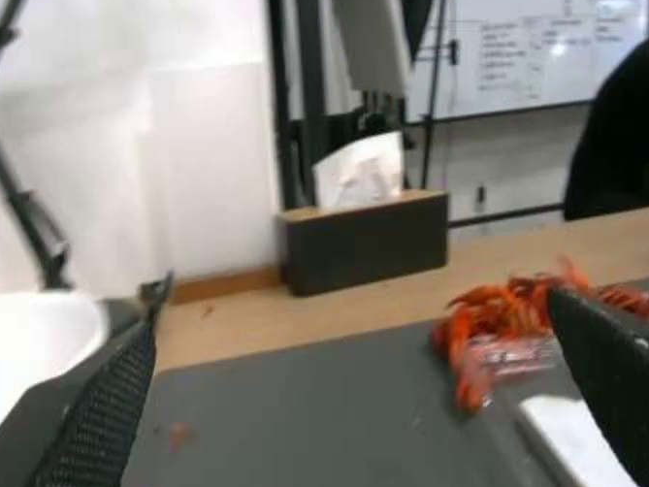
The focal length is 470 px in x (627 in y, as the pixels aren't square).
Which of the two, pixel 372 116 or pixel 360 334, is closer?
pixel 360 334

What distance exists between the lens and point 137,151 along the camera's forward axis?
25.90 inches

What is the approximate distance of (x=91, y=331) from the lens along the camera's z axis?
13.64 inches

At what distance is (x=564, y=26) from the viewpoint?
8.895 feet

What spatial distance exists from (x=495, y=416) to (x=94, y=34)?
598mm

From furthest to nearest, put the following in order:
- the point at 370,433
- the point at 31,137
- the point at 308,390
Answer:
the point at 31,137 > the point at 308,390 > the point at 370,433

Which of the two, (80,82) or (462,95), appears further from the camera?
(462,95)

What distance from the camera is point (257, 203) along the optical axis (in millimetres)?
663

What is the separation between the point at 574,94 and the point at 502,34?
548mm

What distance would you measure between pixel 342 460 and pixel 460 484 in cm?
8.0

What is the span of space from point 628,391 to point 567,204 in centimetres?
214.9

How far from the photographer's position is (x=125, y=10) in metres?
0.63

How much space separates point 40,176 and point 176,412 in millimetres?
397

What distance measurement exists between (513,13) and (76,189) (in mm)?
2573

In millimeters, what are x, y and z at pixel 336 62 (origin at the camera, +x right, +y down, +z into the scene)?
(59, -727, 2582)

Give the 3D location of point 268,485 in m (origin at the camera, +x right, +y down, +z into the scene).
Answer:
(-0.039, 0.124, 0.314)

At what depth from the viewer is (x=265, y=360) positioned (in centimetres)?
47.4

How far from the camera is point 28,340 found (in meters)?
0.38

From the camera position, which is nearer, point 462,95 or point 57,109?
point 57,109

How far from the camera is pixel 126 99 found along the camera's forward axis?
0.65 meters

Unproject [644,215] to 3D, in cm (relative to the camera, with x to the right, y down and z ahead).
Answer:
(53.4, -3.4, 80.3)

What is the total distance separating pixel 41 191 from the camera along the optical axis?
642 mm

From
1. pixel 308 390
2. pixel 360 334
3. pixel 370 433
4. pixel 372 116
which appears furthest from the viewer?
pixel 372 116
